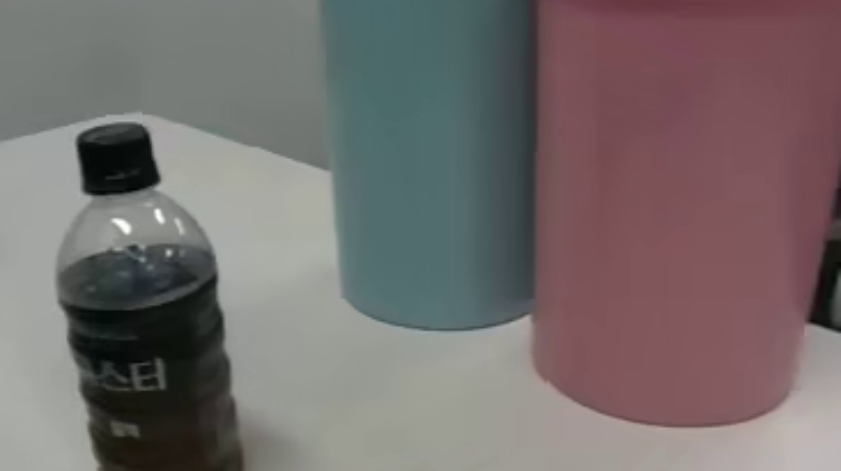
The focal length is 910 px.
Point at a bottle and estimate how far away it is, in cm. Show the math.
Position in the image: (150, 331)
Edges: (70, 343), (222, 308)
Apparent span = sqrt((222 - 70)**2 + (343 - 308)**2) = 156 px
Physical span ~ 6.6 cm
Distance from the camera = focal length * physical span / apparent span = 910 * 6.6 / 156 = 38.5 cm
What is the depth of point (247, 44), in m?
1.833
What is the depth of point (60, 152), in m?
0.977
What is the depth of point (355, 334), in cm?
58.4
